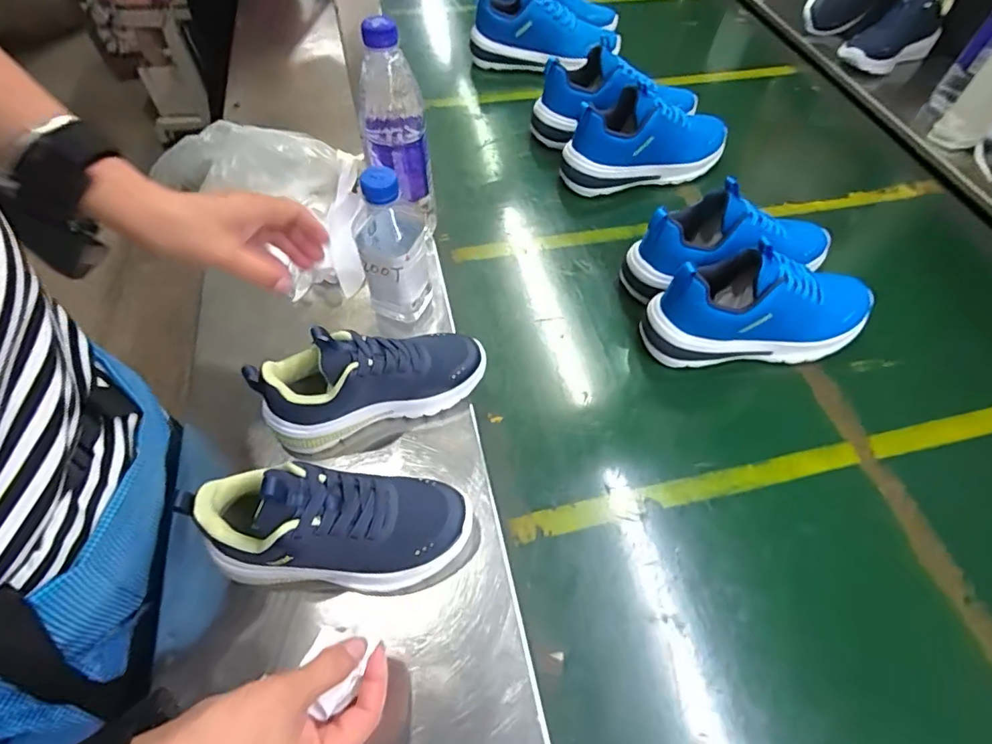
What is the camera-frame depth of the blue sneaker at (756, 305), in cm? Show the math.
Opposite edges: (645, 310), (874, 302)
Actual span across the view: about 24.3 cm
Span in the image = sqrt((874 - 645)^2 + (310 - 302)^2) = 229 px
Focal length: about 510 px
Depth = focal length * actual span / span in the image = 510 * 24.3 / 229 = 54.1 cm
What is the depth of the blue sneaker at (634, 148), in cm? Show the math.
Opposite edges: (562, 152), (727, 127)
Actual span across the view: about 23.4 cm
Span in the image = sqrt((727 - 562)^2 + (152 - 127)^2) = 167 px
Depth = focal length * actual span / span in the image = 510 * 23.4 / 167 = 71.5 cm
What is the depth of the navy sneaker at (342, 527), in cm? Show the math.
Opposite edges: (175, 506), (471, 529)
Actual span across the view: about 22.0 cm
Span in the image = sqrt((471 - 175)^2 + (529 - 506)^2) = 297 px
Depth = focal length * actual span / span in the image = 510 * 22.0 / 297 = 37.8 cm
